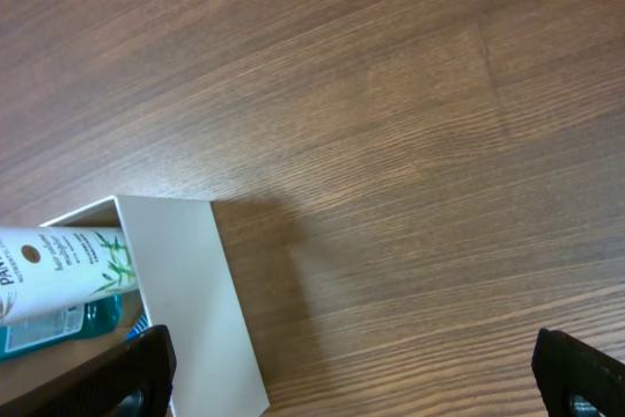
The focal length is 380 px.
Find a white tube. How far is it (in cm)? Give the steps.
Pixel: (54, 261)
Edges: (67, 227), (67, 307)
Apparent span = 307 - 227 = 80 px
Physical span ~ 5.1 cm
Depth = focal length * physical span / apparent span = 380 * 5.1 / 80 = 24.2 cm
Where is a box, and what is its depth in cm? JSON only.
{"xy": [186, 289], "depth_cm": 26.7}
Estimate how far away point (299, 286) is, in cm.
31.8
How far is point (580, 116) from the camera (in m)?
0.277
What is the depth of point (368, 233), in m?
0.307
